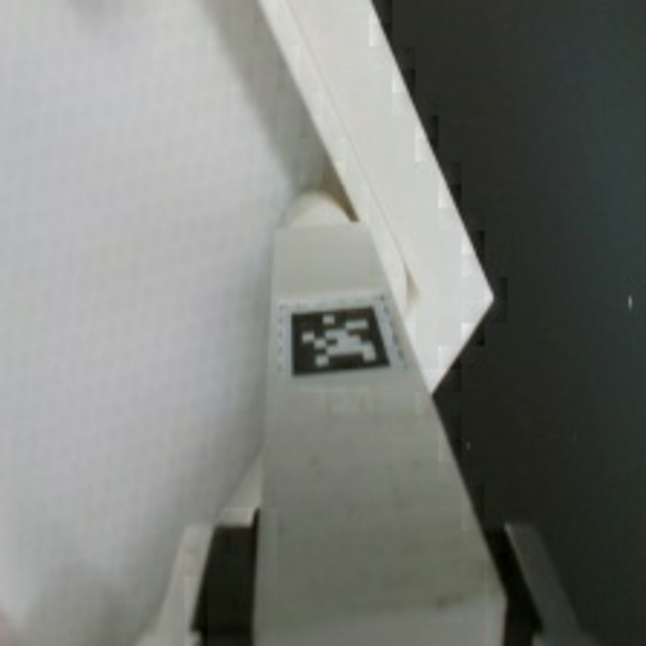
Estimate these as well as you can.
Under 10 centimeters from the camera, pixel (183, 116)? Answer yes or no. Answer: no
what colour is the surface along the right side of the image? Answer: Very dark grey, nearly black
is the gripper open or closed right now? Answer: I can't tell for sure, since the gripper's own body hides its tips from this view.
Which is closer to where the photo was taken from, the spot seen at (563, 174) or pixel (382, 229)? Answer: pixel (382, 229)
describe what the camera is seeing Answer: A pale gripper with a square black-and-white marker on top reaches toward a white angular edge, with a plain whitish surface on the left and a dark area on the right.
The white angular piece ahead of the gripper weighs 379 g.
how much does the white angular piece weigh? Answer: It weighs 379 g.
